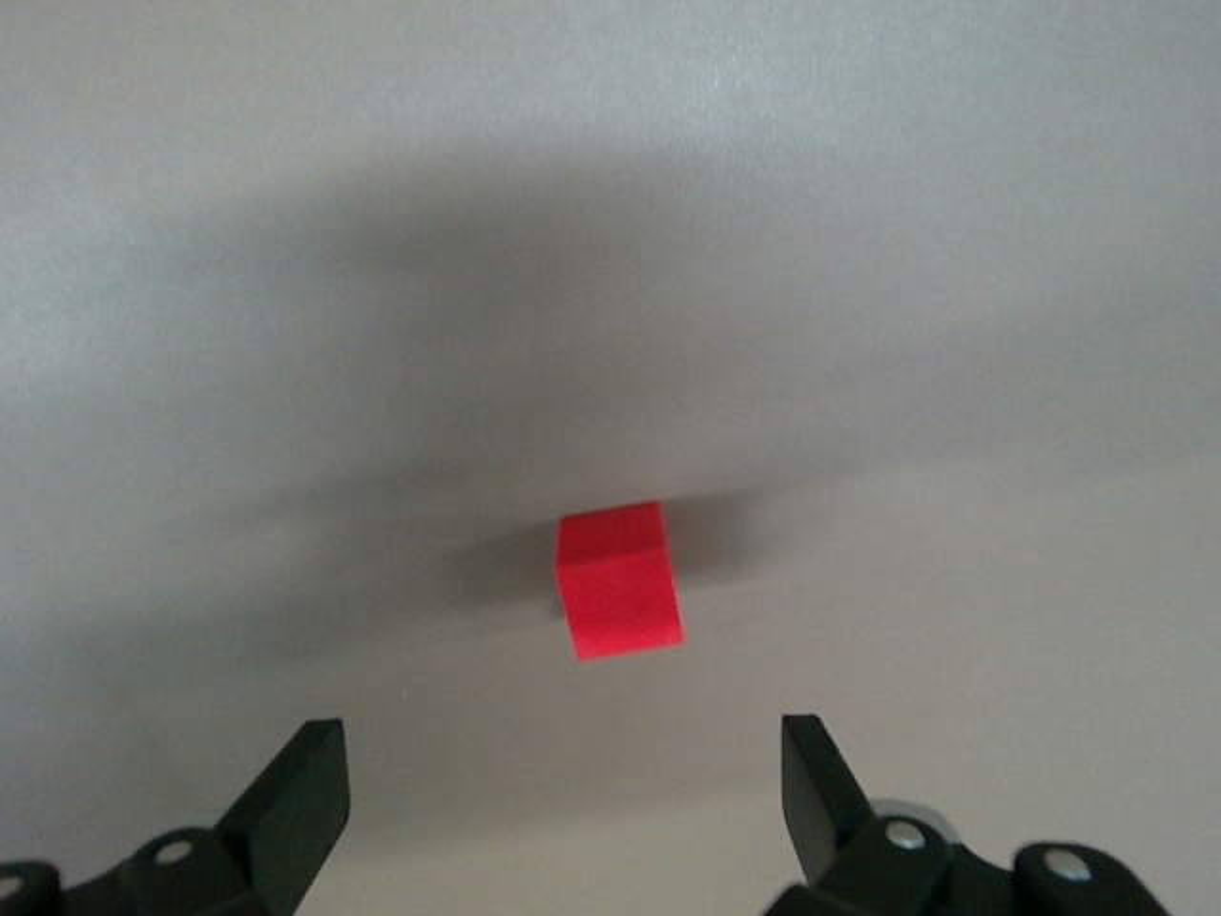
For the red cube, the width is 0.036m.
